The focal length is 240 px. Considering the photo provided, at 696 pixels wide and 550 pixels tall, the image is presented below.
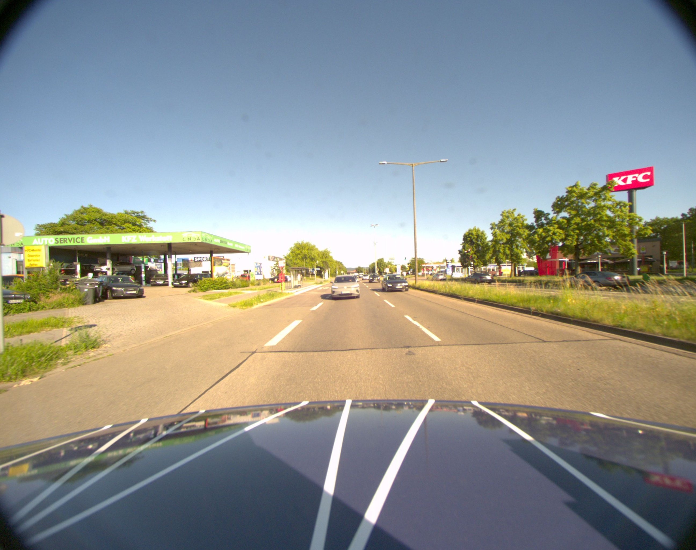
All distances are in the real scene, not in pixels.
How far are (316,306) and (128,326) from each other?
7979 mm

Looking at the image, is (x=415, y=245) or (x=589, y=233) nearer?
(x=415, y=245)

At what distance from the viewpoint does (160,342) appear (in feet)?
22.5

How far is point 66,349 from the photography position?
20.3ft

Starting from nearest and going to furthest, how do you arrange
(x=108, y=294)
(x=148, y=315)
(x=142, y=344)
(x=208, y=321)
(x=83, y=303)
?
(x=142, y=344) < (x=208, y=321) < (x=148, y=315) < (x=83, y=303) < (x=108, y=294)

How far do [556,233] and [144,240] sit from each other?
43771 mm

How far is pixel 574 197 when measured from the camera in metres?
28.6

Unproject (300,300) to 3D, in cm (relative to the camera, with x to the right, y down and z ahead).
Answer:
(-353, 164, 1775)

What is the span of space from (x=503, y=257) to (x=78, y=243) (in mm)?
54371

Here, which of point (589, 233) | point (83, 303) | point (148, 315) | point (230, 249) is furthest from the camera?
point (230, 249)

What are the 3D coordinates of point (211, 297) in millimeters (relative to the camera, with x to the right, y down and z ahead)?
(-10533, 1549, 18687)

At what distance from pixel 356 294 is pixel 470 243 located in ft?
150

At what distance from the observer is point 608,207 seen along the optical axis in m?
27.3

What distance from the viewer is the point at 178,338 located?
7412 mm

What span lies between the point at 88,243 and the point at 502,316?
3599 cm

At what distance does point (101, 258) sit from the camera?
32.9 m

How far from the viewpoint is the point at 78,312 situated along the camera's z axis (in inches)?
461

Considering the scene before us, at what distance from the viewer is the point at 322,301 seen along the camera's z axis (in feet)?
53.9

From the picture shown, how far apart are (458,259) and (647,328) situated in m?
51.5

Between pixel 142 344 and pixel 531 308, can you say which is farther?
pixel 531 308

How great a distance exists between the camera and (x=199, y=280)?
23390 millimetres

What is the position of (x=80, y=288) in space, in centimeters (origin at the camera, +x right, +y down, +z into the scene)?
(-1482, 61, 1345)
